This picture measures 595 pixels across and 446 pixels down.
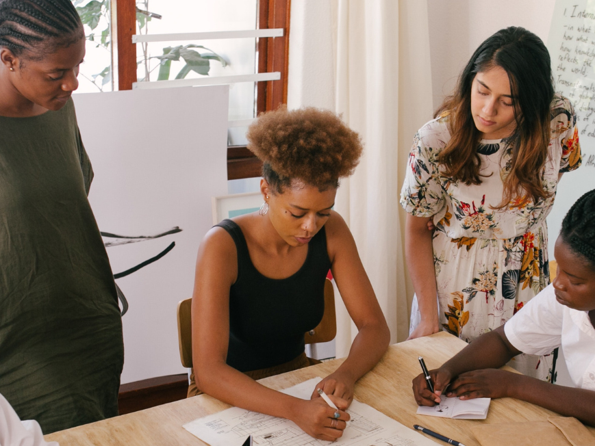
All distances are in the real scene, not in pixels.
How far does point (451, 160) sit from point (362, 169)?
1019 millimetres

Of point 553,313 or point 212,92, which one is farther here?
point 212,92

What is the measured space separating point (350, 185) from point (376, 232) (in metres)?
0.23

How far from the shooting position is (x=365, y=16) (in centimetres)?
284

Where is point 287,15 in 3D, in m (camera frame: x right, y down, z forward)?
(-0.04, -0.91, 2.94)

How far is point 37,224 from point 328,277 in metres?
1.35

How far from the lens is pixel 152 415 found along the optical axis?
143 centimetres

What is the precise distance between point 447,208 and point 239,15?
1.42 meters

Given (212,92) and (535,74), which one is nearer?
(535,74)

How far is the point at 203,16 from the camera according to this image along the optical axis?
111 inches

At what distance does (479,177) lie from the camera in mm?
1940

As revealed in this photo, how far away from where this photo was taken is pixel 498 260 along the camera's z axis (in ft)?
6.53

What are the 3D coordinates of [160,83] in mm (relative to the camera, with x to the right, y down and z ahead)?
(-558, -567, 2737)

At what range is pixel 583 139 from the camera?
2605 mm

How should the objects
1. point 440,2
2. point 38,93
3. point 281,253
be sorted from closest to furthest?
point 38,93 < point 281,253 < point 440,2

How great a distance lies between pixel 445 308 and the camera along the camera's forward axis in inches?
81.8

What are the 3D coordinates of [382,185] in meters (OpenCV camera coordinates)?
(0.36, -0.16, 2.90)

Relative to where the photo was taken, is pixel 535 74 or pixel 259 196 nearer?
pixel 535 74

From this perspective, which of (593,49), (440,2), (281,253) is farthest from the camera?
(440,2)

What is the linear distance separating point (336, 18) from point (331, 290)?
1271 mm

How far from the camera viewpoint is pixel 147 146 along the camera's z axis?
253 centimetres

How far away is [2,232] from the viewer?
4.90ft

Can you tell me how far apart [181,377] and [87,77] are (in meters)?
1.30
